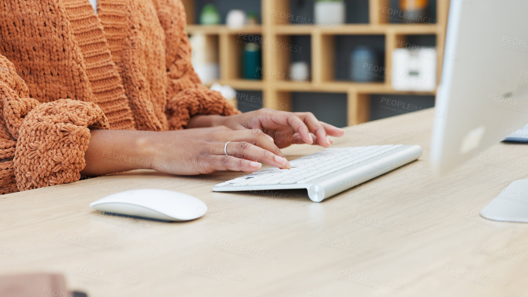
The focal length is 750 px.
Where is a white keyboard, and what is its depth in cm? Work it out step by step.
Location: (327, 171)
Endpoints: (213, 190), (420, 153)
Size in pixels = sqrt((420 - 213)**2 + (190 - 153)**2) = 210 px
True size ~ 22.6 cm
Depth = focal length * true size / size in pixels = 750 * 22.6 / 210 = 80.7 cm
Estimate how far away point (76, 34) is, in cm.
95.1
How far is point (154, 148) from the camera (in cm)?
85.8
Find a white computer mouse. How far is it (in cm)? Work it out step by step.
Location: (153, 204)
Endpoints: (90, 203), (206, 208)
Size in pixels = sqrt((206 - 90)**2 + (208 - 203)**2) = 116 px
True size ~ 10.8 cm
Depth = focal length * true size / size in pixels = 750 * 10.8 / 116 = 69.8 cm
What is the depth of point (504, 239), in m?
0.648
